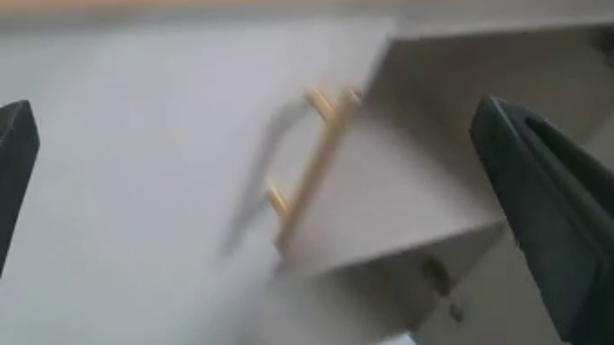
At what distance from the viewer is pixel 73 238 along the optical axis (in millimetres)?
360

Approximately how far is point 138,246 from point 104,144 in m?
0.124

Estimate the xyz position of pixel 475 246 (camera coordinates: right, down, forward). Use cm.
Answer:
(21.2, 9.4, 81.3)

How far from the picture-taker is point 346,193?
0.686m

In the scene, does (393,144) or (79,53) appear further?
(393,144)

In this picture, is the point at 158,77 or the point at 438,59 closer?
the point at 158,77

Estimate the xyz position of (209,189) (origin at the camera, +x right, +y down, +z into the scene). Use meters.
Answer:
(-0.067, 0.011, 0.397)

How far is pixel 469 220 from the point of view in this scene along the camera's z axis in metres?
0.721

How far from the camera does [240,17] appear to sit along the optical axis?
0.926ft

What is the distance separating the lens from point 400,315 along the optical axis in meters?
0.953

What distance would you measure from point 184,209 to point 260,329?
49.5cm

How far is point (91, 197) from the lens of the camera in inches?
13.22

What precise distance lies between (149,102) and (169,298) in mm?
253

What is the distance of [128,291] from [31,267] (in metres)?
0.104

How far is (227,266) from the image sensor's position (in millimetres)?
507

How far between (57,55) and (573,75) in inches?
22.79

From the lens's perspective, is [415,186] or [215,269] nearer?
[215,269]

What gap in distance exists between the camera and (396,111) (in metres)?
0.837

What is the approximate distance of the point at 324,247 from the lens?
24.44 inches

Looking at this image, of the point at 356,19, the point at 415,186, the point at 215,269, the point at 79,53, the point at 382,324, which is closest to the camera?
the point at 79,53

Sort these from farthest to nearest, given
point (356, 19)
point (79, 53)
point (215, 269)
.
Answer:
point (215, 269), point (356, 19), point (79, 53)

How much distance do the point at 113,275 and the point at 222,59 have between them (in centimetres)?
20.8

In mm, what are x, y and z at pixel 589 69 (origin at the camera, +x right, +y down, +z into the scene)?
(287, -107, 653)
